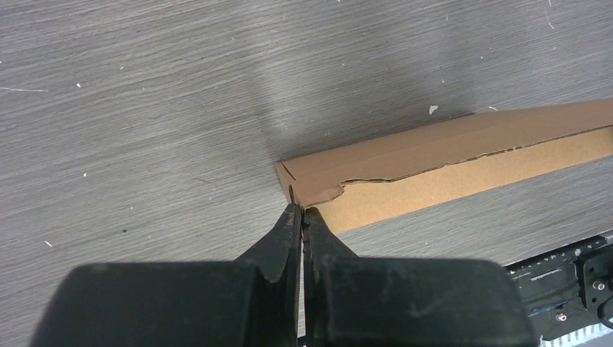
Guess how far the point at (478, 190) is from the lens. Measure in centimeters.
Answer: 15.8 centimeters.
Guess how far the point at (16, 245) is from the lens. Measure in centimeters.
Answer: 26.3 centimeters.
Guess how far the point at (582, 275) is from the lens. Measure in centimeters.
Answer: 35.5 centimeters.
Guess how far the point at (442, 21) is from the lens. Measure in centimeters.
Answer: 28.4 centimeters.
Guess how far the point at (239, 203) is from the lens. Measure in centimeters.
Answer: 28.6 centimeters.
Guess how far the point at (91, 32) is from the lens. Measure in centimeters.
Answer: 24.3 centimeters.
